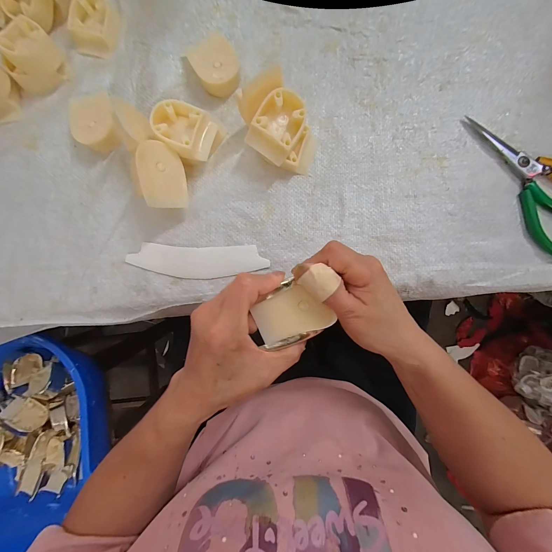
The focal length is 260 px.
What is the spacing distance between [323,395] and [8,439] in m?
0.572

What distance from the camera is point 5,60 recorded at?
295 mm

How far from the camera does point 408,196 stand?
29.0 cm

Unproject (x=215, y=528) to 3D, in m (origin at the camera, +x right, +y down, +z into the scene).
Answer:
(-0.039, 0.163, 0.168)

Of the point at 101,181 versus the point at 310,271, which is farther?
the point at 101,181

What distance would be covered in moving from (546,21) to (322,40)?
251 mm

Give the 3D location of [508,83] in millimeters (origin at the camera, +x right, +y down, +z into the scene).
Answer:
(262, -217, 294)

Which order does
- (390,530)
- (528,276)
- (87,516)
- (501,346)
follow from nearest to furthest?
(390,530) < (87,516) < (528,276) < (501,346)

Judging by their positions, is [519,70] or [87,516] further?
[519,70]

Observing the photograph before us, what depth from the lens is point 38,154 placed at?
0.306 m

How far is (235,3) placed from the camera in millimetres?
306

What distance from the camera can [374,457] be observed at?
0.755ft

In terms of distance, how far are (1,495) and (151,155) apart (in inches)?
30.37

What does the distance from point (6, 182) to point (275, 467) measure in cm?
42.6

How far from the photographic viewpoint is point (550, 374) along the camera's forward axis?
2.469 ft

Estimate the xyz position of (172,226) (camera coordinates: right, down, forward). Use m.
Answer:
(-0.119, -0.056, 0.298)

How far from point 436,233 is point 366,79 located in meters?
0.192

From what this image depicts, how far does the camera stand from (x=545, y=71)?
29.3 cm

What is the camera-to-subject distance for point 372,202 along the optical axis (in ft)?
0.958

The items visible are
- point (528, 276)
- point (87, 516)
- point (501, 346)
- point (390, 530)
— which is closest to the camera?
point (390, 530)

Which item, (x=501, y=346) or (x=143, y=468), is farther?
(x=501, y=346)

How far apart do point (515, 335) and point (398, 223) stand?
3.266ft

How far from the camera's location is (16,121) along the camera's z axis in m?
0.311
